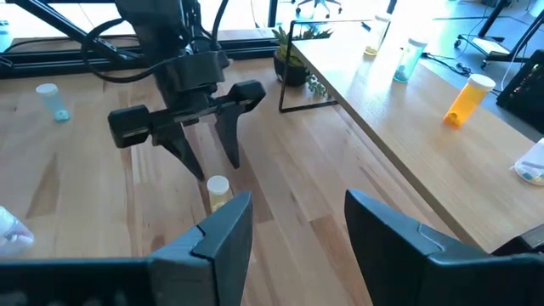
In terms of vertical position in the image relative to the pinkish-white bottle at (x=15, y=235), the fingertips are further up.
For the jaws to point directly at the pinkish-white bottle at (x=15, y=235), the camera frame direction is down.
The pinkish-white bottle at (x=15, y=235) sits 0.300 m from the camera.
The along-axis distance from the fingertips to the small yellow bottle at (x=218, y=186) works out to 0.208 m.
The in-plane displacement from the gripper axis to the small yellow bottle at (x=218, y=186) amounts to 0.085 m left and 0.102 m down.
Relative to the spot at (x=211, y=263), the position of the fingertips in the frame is higher.
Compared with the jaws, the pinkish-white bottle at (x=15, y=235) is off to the left.
